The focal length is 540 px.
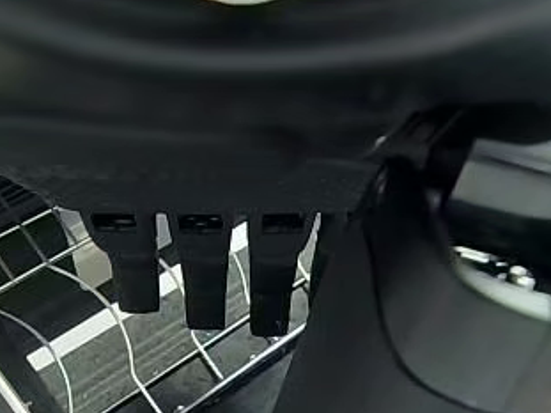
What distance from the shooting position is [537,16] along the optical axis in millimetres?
53

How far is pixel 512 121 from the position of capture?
0.201 feet

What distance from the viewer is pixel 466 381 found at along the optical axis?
60 millimetres

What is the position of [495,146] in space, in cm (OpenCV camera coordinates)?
(2.4, -0.6, 6.2)

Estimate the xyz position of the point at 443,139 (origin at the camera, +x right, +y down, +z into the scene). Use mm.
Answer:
(19, -7, 64)

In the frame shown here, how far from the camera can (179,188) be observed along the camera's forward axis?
82 mm

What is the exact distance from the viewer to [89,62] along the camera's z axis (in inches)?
2.06

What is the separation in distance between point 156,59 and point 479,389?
1.91 inches

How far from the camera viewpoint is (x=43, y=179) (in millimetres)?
78

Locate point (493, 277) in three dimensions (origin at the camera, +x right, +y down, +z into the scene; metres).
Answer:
(0.024, 0.008, 0.061)

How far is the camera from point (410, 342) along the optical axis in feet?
0.202

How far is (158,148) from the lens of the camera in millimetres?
63

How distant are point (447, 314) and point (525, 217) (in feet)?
0.047

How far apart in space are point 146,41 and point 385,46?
0.022 meters

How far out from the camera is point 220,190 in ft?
0.265
